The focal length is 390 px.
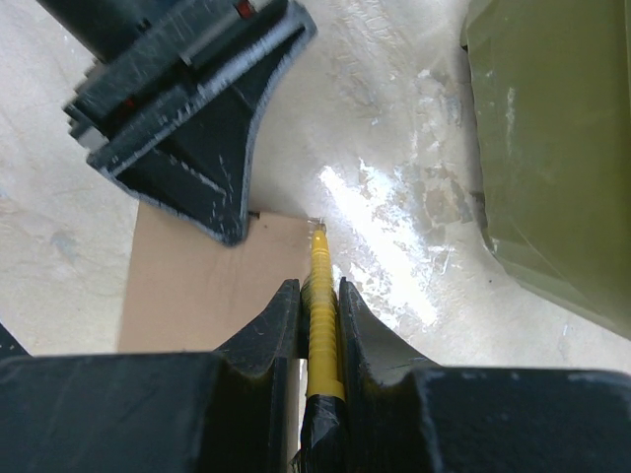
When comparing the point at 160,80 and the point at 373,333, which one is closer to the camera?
the point at 373,333

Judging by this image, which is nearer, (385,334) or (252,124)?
(385,334)

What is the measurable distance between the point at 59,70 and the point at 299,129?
16.2cm

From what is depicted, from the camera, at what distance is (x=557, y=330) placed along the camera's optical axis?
0.303 meters

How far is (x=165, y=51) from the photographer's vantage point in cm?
13.2

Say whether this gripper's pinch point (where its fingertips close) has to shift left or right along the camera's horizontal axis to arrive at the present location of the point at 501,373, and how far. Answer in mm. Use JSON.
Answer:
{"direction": "right", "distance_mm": 17}

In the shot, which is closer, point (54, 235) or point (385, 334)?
point (385, 334)

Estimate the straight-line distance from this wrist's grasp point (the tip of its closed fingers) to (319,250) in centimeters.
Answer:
2.6

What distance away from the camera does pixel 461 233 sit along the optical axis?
0.943 feet

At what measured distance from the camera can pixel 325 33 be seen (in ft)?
0.863

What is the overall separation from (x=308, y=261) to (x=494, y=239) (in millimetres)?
128

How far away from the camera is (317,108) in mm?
268

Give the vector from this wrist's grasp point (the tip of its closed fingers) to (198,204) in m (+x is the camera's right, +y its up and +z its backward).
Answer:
(-0.057, 0.036, -0.032)

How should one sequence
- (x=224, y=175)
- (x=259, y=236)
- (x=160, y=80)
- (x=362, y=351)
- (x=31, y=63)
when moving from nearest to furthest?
(x=362, y=351) → (x=160, y=80) → (x=224, y=175) → (x=259, y=236) → (x=31, y=63)

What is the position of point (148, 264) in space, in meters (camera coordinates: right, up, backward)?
(-0.096, -0.012, -0.211)

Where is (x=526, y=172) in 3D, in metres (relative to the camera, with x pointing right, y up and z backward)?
(0.105, 0.036, -0.199)

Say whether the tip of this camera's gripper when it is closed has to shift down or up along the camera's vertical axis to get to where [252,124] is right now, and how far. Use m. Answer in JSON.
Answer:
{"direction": "up", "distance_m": 0.067}

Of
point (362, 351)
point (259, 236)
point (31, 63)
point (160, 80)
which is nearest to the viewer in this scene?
point (362, 351)

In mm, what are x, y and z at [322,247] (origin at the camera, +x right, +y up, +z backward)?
(0, -2, -175)

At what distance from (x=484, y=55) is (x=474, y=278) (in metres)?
0.153

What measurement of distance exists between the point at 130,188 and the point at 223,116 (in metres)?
0.048

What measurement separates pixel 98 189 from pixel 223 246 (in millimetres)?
118

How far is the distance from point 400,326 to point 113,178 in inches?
8.55

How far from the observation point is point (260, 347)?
8.7 cm

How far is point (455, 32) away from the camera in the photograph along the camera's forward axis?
0.889 ft

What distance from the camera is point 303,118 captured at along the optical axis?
268mm

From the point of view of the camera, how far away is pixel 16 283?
0.872ft
